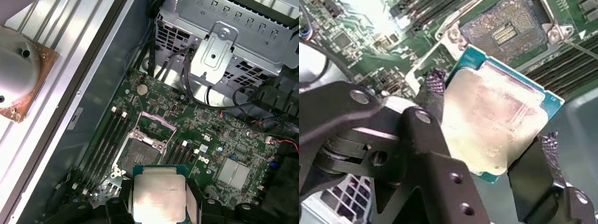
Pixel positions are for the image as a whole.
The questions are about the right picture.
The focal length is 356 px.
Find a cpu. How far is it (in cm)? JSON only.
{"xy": [496, 115], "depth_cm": 14.2}
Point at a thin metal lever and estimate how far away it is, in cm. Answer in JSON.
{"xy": [591, 52], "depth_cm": 30.7}
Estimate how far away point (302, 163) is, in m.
0.086
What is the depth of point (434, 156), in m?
0.090
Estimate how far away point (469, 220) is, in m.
0.076
